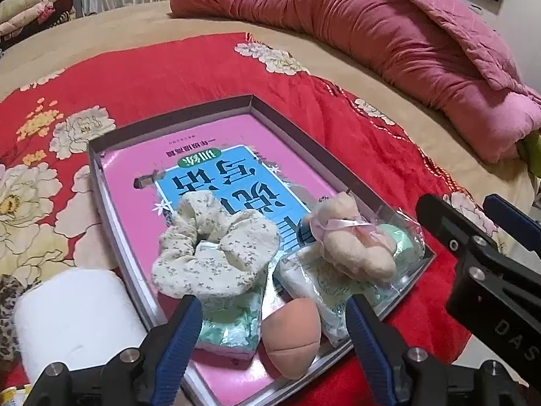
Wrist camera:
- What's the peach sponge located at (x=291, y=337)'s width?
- 3.8 cm
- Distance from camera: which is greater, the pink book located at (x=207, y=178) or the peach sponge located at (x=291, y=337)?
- the pink book
